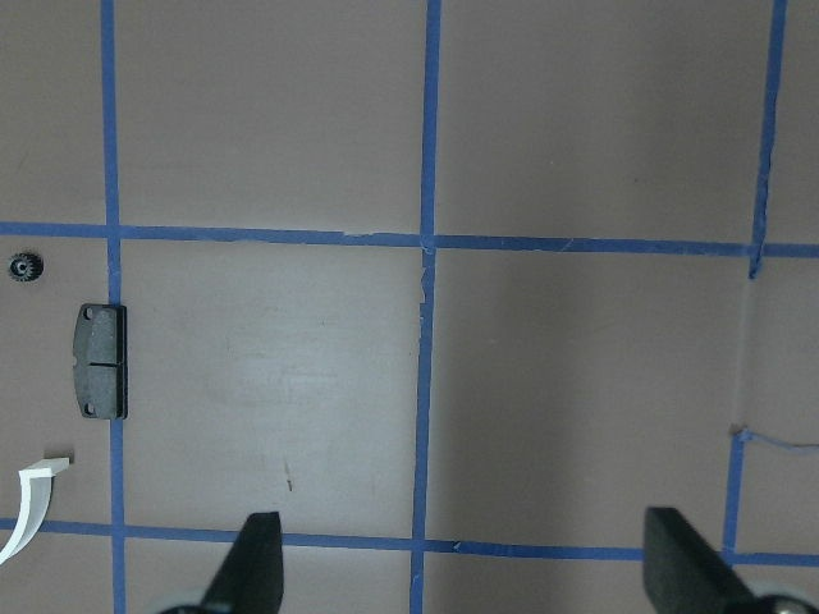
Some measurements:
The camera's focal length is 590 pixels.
(1) Could you work out how far sideways the hand must move to line up with the small black gear?
1) left: 31.3 centimetres
2) right: 31.3 centimetres
Solution: 1)
(2) The small black gear: how far above or below the gripper axis, as the wrist camera sees it?
1) down: 5.7 centimetres
2) up: 5.7 centimetres
Solution: 2)
(3) What is the depth gap between the gripper fingertips and the small black gear, along the approach direction only?
1) 15.1 centimetres
2) 117.9 centimetres
3) 59.4 centimetres
4) 29.9 centimetres
Solution: 4)
